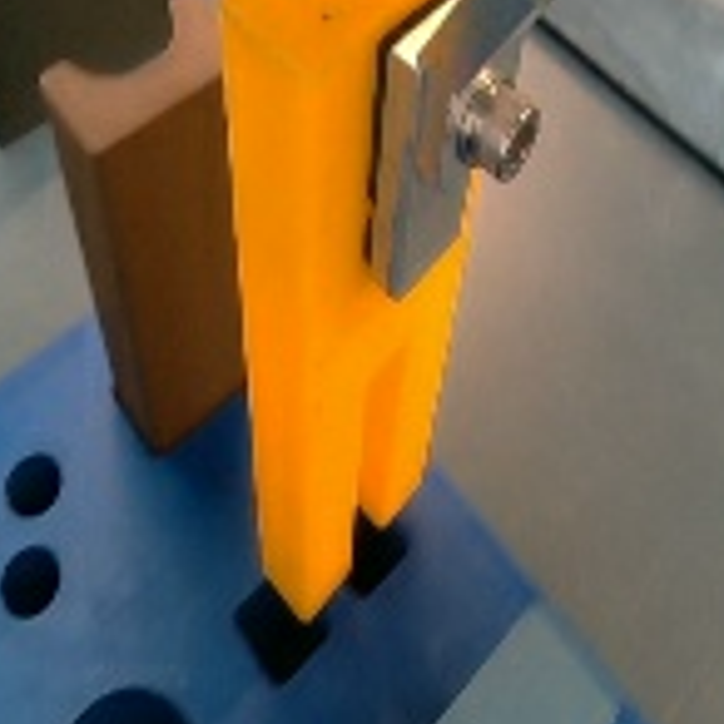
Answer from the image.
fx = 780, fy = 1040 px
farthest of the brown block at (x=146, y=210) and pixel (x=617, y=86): pixel (x=617, y=86)
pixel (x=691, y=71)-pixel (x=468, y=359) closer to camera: pixel (x=468, y=359)
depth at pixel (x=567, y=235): 388 millimetres
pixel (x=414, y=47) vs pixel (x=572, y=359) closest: pixel (x=414, y=47)
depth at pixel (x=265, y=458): 192 millimetres
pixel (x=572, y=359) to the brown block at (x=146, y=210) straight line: 215 millimetres
